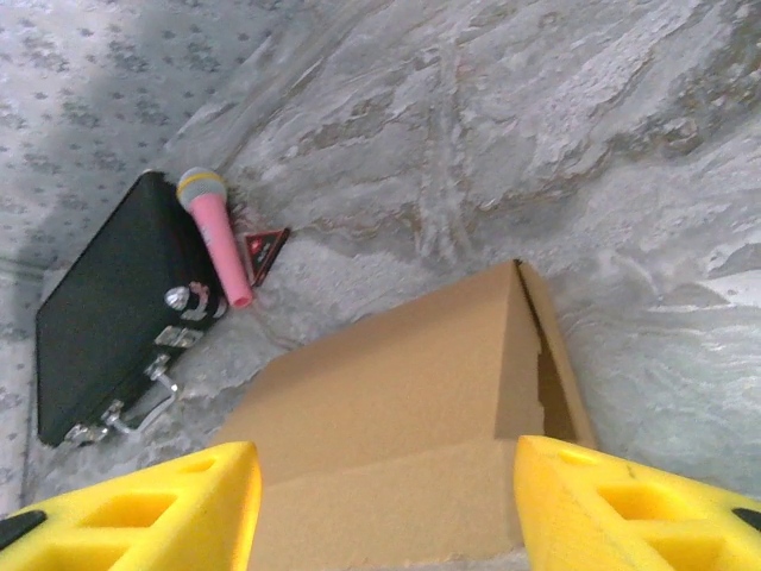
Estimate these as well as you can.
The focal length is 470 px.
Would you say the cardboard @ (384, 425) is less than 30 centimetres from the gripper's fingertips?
yes
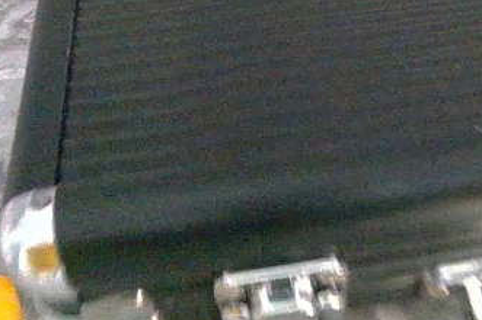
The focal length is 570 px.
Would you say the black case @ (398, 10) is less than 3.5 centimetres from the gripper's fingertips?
no
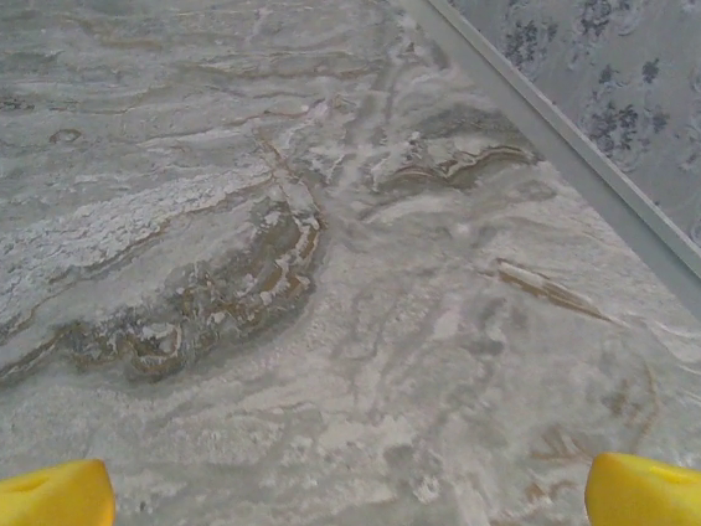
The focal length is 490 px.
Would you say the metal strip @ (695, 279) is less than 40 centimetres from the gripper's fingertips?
yes
